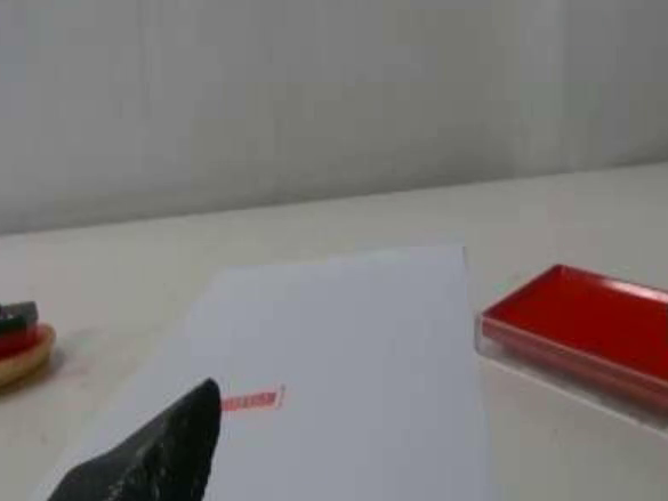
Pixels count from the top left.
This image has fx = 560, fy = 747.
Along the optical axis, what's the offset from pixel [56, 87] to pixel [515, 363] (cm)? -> -37.9 cm
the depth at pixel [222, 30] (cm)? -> 60.5 cm
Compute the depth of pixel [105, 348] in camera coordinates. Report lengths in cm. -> 36.7 cm
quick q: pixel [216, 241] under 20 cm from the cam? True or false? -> false
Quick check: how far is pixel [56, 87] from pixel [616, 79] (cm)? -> 59.9 cm
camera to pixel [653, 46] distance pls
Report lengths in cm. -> 53.5 cm
